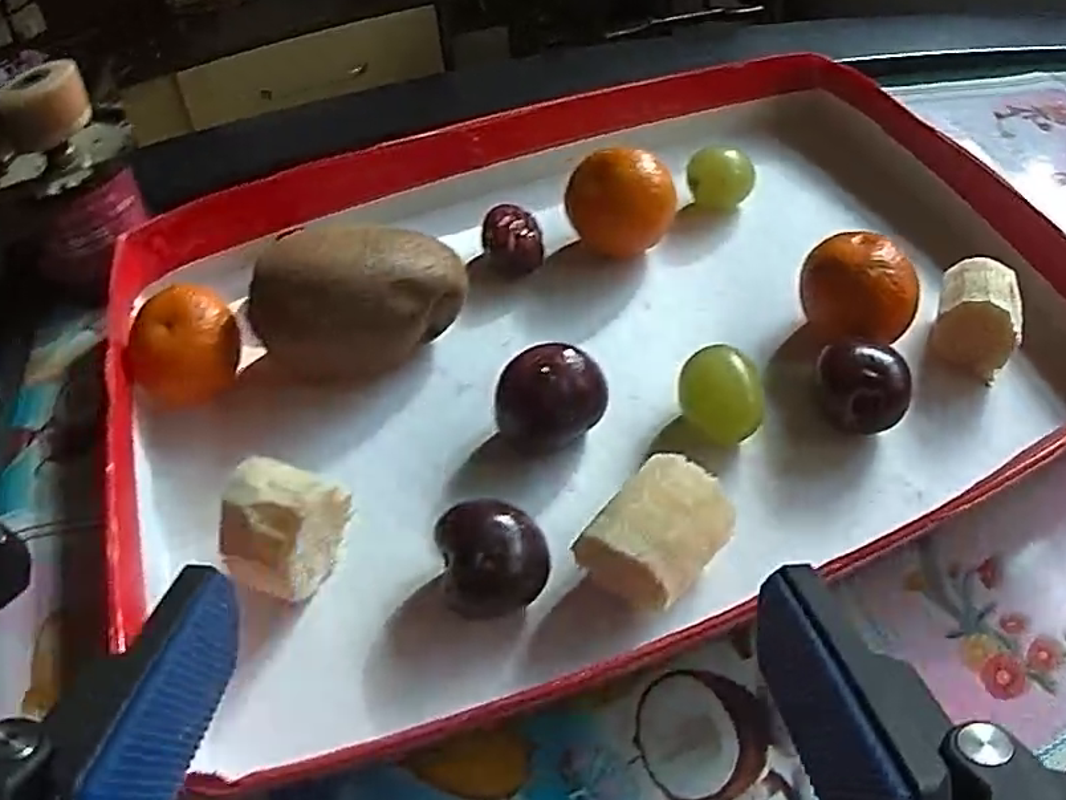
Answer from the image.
Question: Would a person facing the camera see the dark plum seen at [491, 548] to the left of the green grape seen at [719, 386]?
1. yes
2. no
Answer: 2

Question: If the green grape seen at [719, 386] and the dark plum got mixed up and traded places, where would the green grape seen at [719, 386] sit relative to the dark plum afterward, right or left?
1. right
2. left
Answer: 2

Question: A curtain is lowered over the photo from its top edge. Which of the green grape seen at [719, 386] or the dark plum gets covered first?
1. the dark plum
2. the green grape
Answer: 2

